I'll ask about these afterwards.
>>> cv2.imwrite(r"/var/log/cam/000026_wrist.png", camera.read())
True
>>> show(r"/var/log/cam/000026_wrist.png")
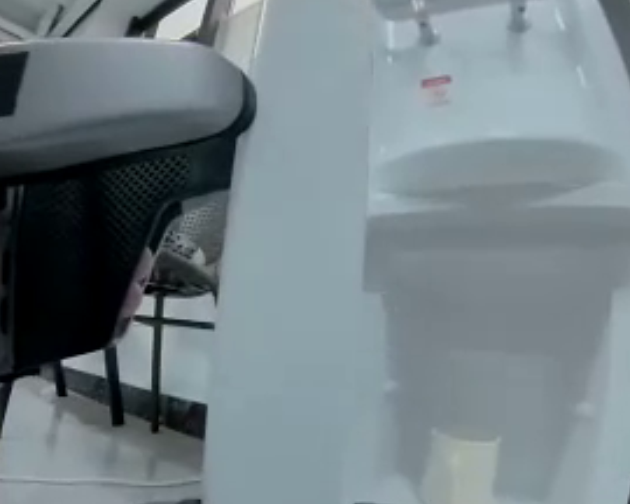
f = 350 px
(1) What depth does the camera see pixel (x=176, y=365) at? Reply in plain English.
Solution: It's 91.1cm away.
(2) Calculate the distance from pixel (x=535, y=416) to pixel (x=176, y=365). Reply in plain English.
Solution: approx 88.4cm
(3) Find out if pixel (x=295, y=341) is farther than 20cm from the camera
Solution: No
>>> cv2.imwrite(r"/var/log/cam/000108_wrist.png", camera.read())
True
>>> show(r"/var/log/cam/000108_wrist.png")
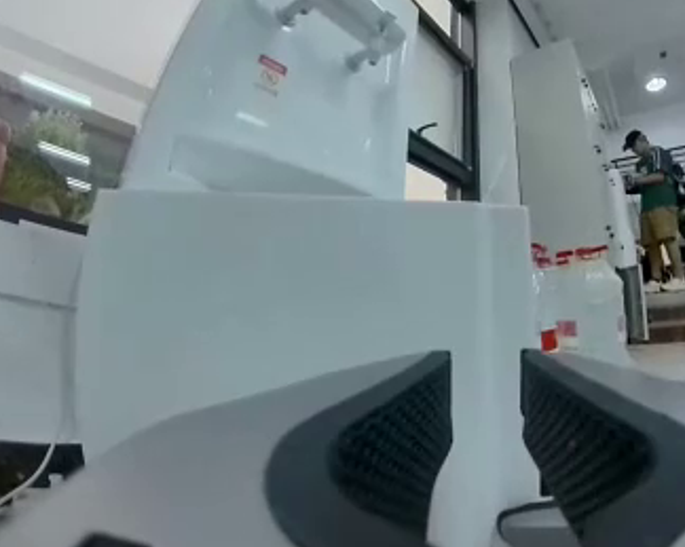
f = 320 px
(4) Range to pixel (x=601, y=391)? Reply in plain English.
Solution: I'd say 6.6cm.
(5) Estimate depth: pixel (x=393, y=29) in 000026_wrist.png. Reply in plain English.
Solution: Close to 45.8cm.
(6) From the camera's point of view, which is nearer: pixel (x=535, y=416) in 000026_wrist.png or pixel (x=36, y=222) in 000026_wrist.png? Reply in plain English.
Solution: Pixel (x=36, y=222) in 000026_wrist.png is nearer.
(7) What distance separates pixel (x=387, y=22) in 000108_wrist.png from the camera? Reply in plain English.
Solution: Roughly 34.5cm.
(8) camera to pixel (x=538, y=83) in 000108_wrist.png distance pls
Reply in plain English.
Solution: About 134.6cm from the camera.
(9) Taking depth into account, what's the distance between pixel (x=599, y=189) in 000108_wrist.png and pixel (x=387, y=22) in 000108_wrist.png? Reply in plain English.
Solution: Approximately 135.9cm.
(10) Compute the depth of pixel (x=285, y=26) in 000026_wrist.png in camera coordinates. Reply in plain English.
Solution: 11.7cm.
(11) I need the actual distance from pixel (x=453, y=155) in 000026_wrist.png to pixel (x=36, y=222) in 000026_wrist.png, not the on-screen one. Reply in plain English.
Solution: Estimated: 31.4cm.
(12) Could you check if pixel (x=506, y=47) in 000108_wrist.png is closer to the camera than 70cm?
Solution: No
